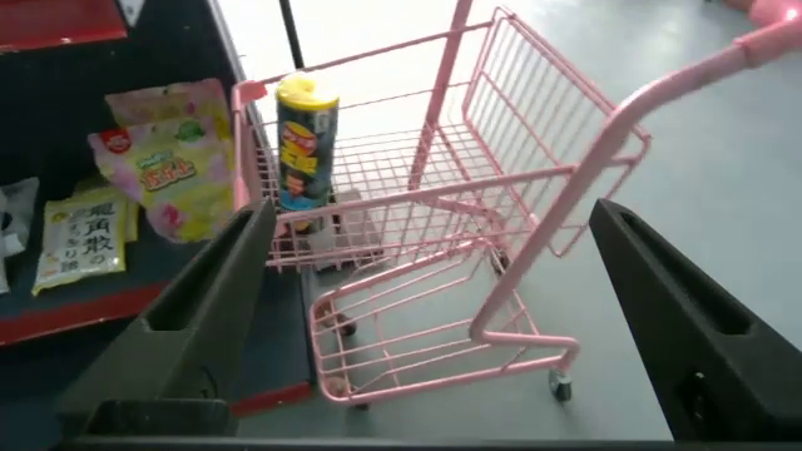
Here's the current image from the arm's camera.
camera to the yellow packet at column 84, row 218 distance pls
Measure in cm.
69.1 cm
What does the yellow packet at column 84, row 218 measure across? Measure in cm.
12.7 cm
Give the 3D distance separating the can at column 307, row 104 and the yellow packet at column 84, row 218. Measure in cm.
52.2 cm
